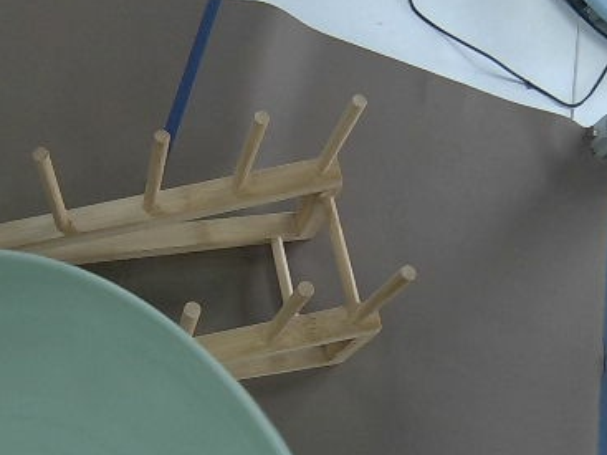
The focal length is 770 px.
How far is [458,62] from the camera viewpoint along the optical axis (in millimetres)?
870

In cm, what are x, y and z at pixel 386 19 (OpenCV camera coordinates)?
(9.1, -22.8, 86.8)

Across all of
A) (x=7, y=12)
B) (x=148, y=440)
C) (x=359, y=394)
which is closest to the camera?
(x=148, y=440)

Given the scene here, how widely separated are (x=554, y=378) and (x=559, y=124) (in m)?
0.247

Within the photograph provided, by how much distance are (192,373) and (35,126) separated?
453 mm

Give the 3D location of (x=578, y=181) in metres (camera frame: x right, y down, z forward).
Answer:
(0.250, -0.042, 0.705)

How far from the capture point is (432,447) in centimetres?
56.1

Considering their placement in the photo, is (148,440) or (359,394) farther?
(359,394)

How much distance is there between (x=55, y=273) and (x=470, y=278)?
48.7 centimetres

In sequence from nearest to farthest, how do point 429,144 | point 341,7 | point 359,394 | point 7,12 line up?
point 359,394 → point 7,12 → point 429,144 → point 341,7

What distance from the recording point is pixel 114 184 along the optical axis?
0.585 meters

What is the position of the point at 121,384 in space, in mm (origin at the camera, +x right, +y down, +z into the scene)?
(-45, 39, 188)

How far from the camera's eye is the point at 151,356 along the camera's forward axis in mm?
187

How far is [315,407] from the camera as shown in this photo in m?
0.551

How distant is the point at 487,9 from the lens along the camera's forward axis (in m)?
0.915

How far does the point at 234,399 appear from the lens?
0.181 m

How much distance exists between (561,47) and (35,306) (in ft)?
2.793

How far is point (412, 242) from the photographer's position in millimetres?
632

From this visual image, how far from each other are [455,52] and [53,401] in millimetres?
762

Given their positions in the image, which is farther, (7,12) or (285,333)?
(7,12)

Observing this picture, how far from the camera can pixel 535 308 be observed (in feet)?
2.088

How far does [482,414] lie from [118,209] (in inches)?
12.27
